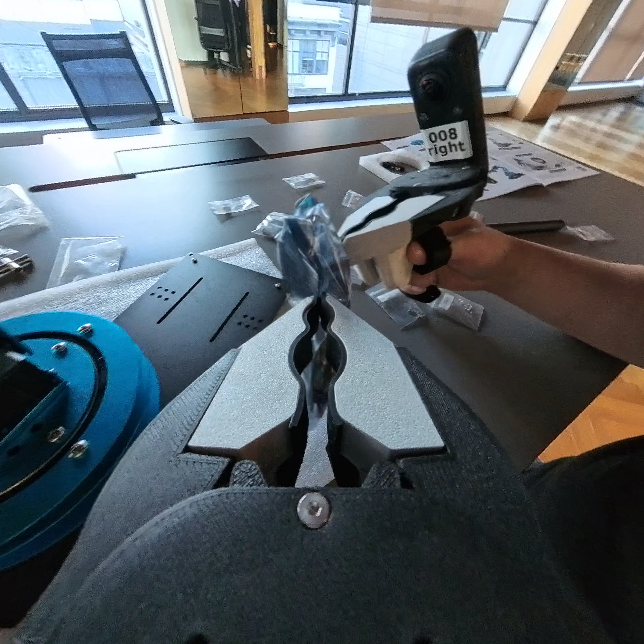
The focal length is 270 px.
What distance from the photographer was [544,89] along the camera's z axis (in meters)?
4.552

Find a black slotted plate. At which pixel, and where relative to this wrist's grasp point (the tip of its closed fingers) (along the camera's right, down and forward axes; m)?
(202,306), offset (-0.116, -0.001, 0.112)

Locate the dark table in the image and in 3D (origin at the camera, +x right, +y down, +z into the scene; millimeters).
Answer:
(157, 216), at (-224, -144, 368)

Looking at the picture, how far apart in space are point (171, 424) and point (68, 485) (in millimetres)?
85

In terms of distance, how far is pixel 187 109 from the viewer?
2429 millimetres

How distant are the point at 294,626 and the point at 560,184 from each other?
0.791 m

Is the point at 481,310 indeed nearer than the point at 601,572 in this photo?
No

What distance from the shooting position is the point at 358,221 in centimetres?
19.9

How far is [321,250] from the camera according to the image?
13.5cm

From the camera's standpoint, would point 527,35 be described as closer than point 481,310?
No

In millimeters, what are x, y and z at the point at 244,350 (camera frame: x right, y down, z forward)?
(-27, 10, 95)

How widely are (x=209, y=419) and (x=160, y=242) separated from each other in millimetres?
336

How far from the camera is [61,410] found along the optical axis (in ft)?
0.419

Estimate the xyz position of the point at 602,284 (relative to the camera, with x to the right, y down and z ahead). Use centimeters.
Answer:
(26.2, -3.5, 25.2)

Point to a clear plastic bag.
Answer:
(313, 258)

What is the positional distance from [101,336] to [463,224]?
11.02 inches

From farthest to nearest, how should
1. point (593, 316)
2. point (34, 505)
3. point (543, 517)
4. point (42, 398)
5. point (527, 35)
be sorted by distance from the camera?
point (527, 35)
point (593, 316)
point (543, 517)
point (42, 398)
point (34, 505)

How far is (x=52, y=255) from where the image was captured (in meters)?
0.303

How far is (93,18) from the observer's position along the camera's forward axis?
7.066 ft

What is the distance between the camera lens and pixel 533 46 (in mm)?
4433
